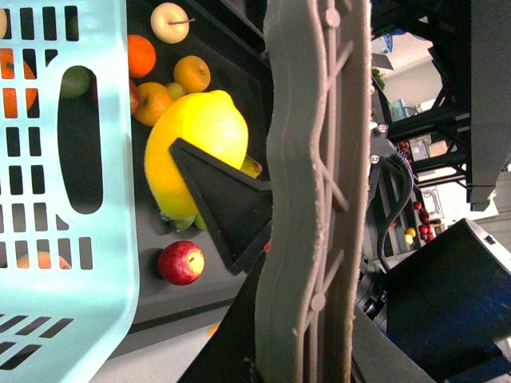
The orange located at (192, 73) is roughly 0.080 metres across.
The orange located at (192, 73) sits 0.694 metres from the camera.
